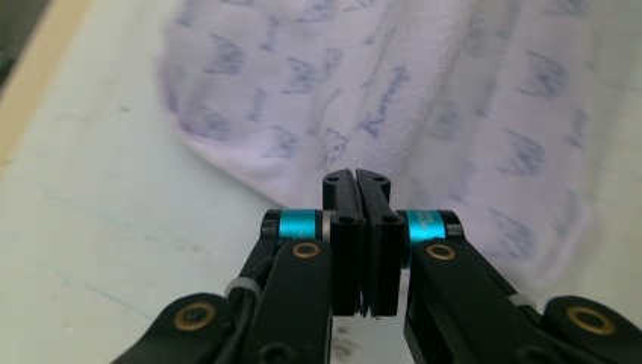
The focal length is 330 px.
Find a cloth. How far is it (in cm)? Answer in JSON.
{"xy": [311, 72], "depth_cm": 24.0}
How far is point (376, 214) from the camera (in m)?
0.085
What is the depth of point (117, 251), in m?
0.260
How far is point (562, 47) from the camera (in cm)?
22.9
